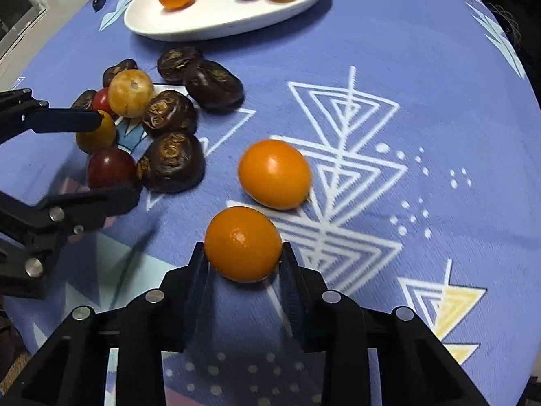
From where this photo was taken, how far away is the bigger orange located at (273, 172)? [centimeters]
Roughly 12.5 cm
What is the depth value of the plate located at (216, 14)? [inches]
Roughly 9.1 in
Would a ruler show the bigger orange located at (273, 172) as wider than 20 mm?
Yes
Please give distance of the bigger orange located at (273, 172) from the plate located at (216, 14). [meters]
Roughly 0.216 m
